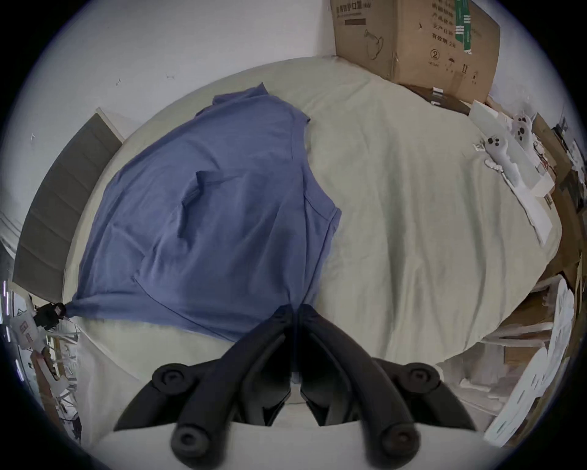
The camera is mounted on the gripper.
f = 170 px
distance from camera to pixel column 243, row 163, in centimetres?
It's about 21.3 cm away.
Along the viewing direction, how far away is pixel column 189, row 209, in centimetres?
It's roughly 18.4 cm from the lens.
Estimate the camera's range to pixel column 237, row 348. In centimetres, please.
Estimated at 6.3 cm.
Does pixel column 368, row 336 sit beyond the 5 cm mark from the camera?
yes
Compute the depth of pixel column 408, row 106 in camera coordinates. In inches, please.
9.8 in or so.
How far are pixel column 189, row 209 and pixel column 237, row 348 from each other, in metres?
The distance is about 0.176 m.
